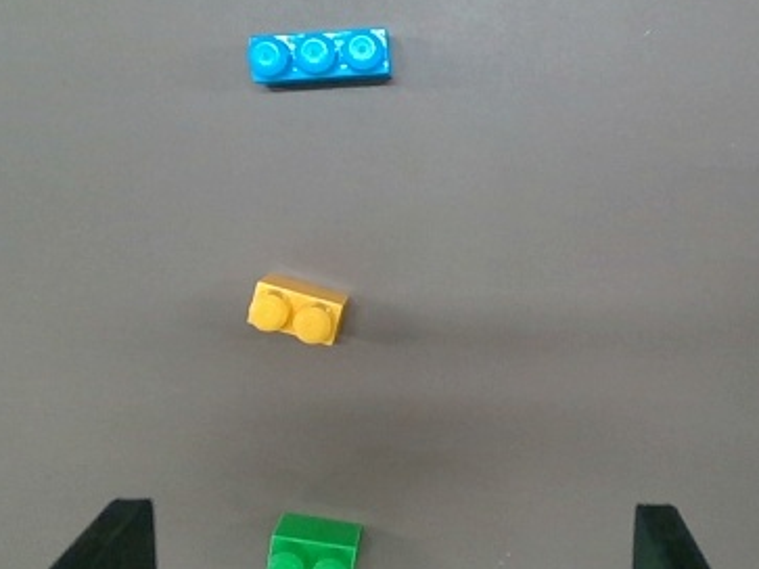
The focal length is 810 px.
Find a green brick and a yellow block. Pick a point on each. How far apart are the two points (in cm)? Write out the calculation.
Green brick: pixel (314, 549), depth ≈ 58.6 cm
Yellow block: pixel (297, 308), depth ≈ 56.6 cm
Difference across the image ≈ 17.7 cm
Depth difference = 58.6 − 56.6 = 2.0 cm
Straight-line distance = √(difference across the image² + depth difference²) = √(17.7² + 2.0²) = 17.8 cm
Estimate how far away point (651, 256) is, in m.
0.61
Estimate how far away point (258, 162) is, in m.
0.60
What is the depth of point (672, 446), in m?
0.62
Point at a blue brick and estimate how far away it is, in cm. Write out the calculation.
Pixel: (310, 57)
Opposite edges: (249, 62), (389, 54)
Apparent size = √((389 − 249)² + (62 − 54)²) = 140 px
Physical size ≈ 9.3 cm
Distance = focal length × physical size ÷ apparent size = 810 × 9.3 ÷ 140 = 53.8 cm
